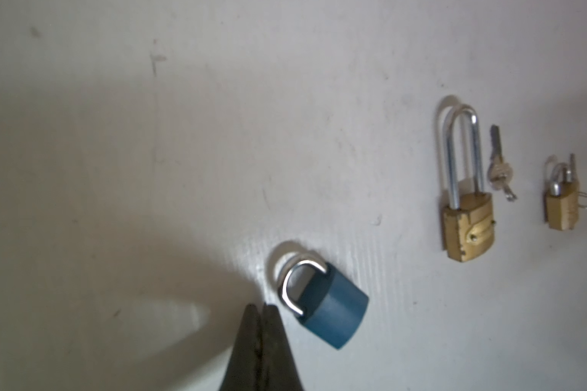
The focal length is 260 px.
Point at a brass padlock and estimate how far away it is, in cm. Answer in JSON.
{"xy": [562, 193], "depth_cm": 17.3}
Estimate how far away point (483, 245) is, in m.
0.13
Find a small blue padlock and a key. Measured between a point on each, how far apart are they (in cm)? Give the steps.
Small blue padlock: pixel (331, 304), depth ~ 9.9 cm
Key: pixel (499, 171), depth ~ 14.8 cm
Gap across the image ~ 12.1 cm
Depth gap = 14.8 - 9.9 = 4.9 cm
Total distance = sqrt(gap across the image**2 + depth gap**2) = sqrt(12.1**2 + 4.9**2) = 13.1 cm
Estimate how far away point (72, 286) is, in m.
0.07
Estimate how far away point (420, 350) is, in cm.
14.1
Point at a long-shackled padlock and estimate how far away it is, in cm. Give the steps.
Pixel: (468, 223)
Edge pixels: (458, 105), (471, 259)
Apparent size = sqrt((471 - 458)**2 + (259 - 105)**2) = 155 px
True size ~ 7.4 cm
Depth = focal length * true size / apparent size = 260 * 7.4 / 155 = 12.4 cm
